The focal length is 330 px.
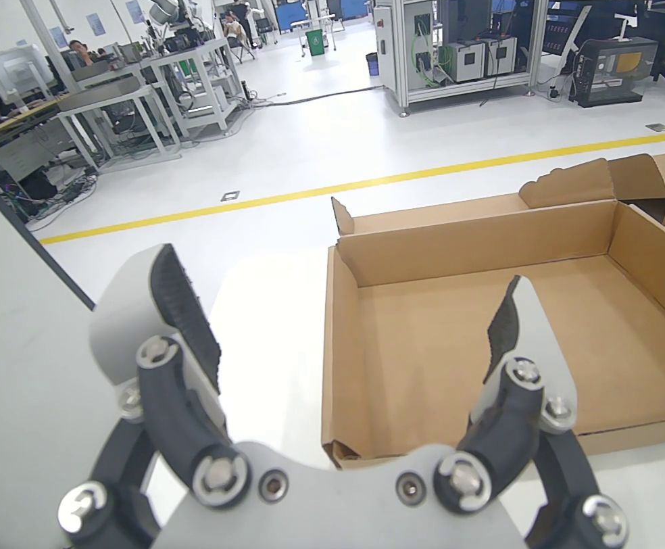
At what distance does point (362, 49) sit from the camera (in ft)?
16.22

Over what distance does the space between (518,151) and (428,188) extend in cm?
73.4

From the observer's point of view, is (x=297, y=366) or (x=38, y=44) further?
(x=38, y=44)

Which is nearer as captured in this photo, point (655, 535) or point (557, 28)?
point (655, 535)

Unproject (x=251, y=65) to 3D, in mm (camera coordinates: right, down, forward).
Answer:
(-1405, -3591, 5361)

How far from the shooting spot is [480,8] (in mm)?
2725

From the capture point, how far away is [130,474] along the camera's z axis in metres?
0.07

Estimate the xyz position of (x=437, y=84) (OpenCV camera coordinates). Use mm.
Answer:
(953, -1725, 2804)

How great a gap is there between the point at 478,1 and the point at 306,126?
1.93 metres

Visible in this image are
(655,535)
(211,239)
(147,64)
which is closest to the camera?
(655,535)

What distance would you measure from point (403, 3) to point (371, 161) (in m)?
1.30

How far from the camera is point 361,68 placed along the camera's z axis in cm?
429.3

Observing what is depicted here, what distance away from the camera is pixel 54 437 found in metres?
0.43

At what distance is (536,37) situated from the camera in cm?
249.0

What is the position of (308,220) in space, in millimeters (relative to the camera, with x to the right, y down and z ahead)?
(-142, -325, 1934)

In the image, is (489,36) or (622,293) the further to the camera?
(489,36)

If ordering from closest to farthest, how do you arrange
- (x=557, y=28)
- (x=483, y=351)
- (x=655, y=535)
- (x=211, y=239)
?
(x=655, y=535)
(x=483, y=351)
(x=211, y=239)
(x=557, y=28)

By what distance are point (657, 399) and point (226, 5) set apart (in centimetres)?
657.1

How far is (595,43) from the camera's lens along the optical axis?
214.4 cm

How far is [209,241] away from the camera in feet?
6.50

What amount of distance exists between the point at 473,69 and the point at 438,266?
311.4cm

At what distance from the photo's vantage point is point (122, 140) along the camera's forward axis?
12.241 feet

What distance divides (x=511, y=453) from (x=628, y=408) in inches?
10.31
